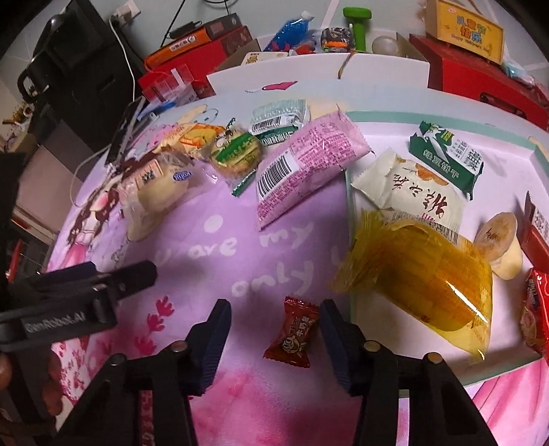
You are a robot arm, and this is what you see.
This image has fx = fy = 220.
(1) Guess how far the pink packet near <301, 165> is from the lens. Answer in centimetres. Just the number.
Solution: 14.4
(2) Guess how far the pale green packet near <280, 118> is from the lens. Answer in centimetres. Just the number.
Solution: 21.3
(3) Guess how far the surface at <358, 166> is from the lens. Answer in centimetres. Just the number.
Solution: 18.2
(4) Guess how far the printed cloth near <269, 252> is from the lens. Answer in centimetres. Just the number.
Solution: 16.9
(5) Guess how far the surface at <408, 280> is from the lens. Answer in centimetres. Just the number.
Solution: 9.3
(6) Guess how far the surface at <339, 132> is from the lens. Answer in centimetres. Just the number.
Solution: 13.2
